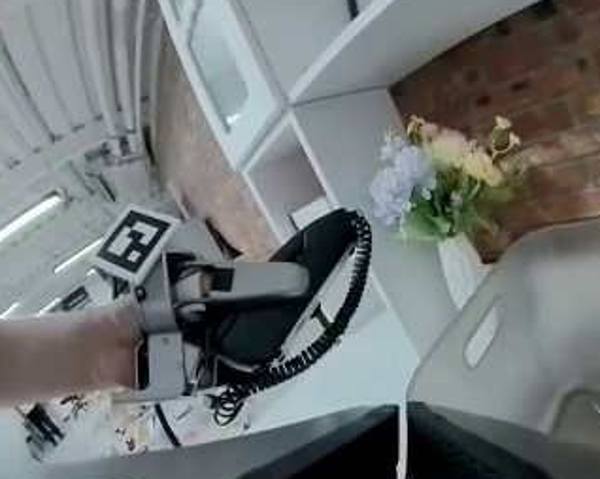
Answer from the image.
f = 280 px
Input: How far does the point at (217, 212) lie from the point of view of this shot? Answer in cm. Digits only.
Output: 232
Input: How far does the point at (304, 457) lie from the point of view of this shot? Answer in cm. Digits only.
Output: 6
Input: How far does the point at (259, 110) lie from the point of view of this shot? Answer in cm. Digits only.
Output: 46
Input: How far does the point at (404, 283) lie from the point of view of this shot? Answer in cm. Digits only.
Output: 48
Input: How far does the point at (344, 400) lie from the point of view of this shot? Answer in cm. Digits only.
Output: 52
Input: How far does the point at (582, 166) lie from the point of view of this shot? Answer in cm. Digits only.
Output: 32
